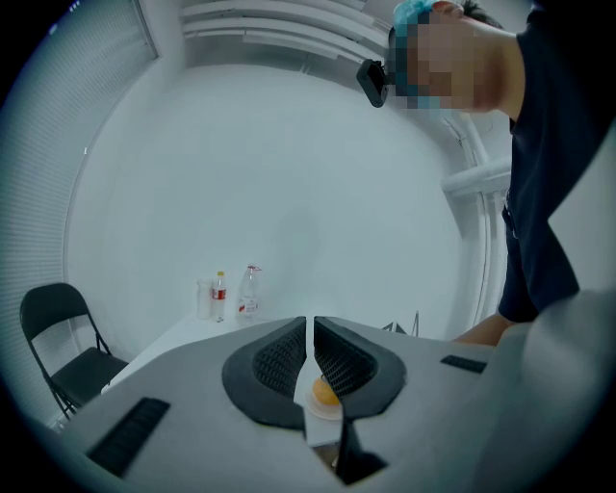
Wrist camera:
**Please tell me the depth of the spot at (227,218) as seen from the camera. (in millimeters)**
688 mm

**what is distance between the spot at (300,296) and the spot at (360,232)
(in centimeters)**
53.4 cm

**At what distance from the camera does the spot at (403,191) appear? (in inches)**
40.5 in

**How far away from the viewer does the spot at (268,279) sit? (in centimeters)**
73.3 cm

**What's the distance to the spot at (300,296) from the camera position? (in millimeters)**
779 mm

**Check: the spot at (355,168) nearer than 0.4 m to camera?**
no

